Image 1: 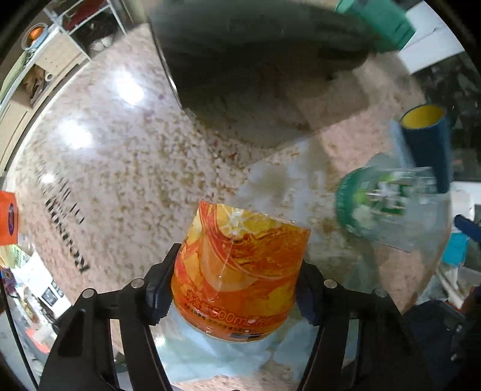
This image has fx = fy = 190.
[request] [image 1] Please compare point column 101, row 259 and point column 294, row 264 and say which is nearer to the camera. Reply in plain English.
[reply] That would be point column 294, row 264.
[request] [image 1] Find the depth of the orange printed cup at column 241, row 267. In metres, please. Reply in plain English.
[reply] It's roughly 0.061 m from the lens.
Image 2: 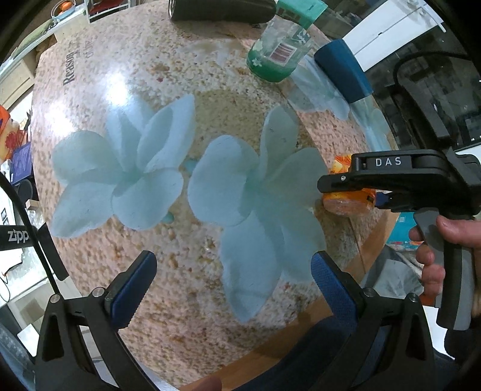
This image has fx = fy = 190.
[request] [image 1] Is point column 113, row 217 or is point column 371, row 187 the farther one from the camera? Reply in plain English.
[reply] That would be point column 113, row 217.
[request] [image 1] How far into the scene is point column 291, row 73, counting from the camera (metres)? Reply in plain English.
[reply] It's 0.099 m away.
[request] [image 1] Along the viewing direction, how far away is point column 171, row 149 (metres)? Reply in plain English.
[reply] Estimated at 0.133 m.
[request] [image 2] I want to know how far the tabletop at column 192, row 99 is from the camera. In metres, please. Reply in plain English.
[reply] Somewhere near 0.177 m.
